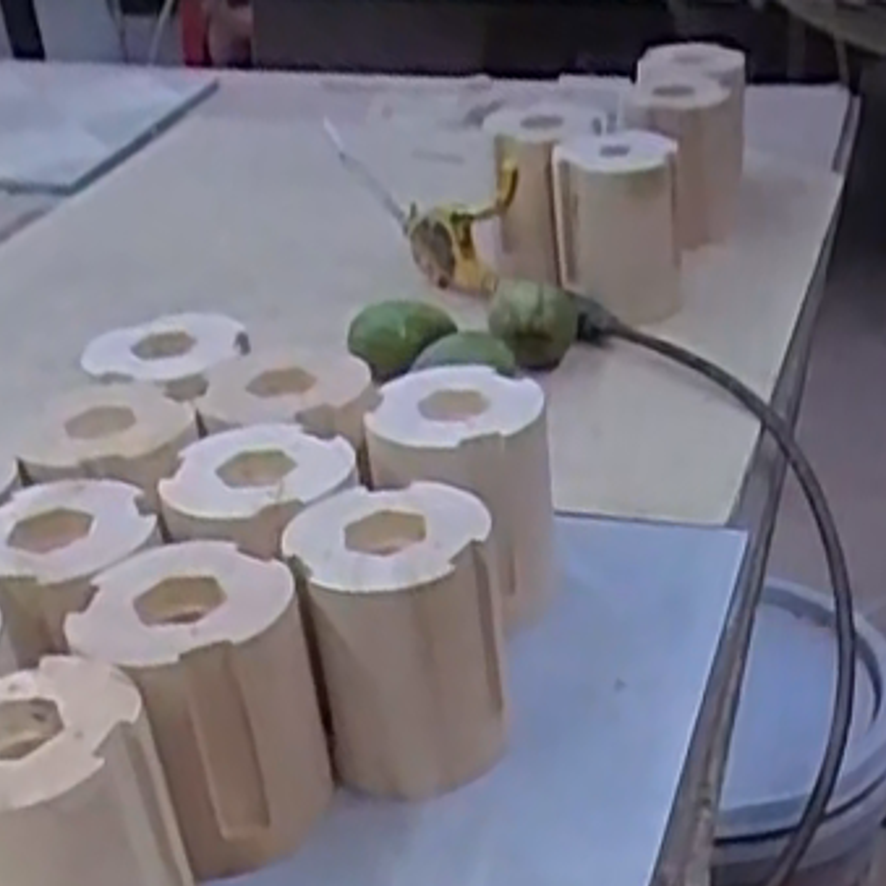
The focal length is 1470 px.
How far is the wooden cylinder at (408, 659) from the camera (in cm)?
58.4
